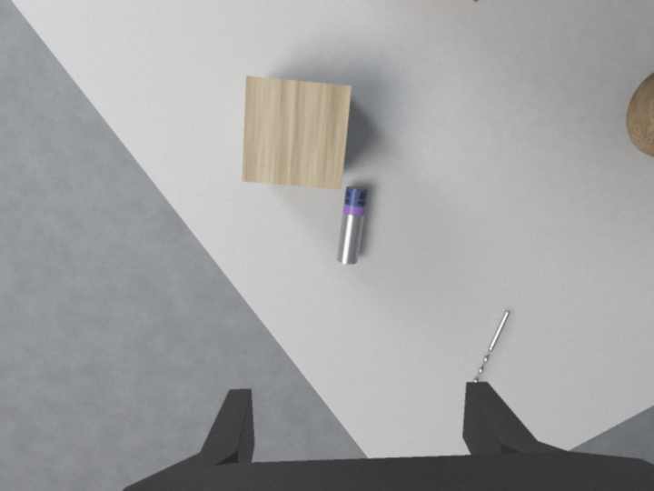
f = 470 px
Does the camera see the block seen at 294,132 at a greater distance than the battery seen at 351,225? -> No
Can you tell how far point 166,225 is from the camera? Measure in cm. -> 124.1
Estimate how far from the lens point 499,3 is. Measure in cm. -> 27.9
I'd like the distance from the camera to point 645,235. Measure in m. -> 0.322
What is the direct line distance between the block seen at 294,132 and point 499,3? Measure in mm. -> 151
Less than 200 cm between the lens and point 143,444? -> Yes
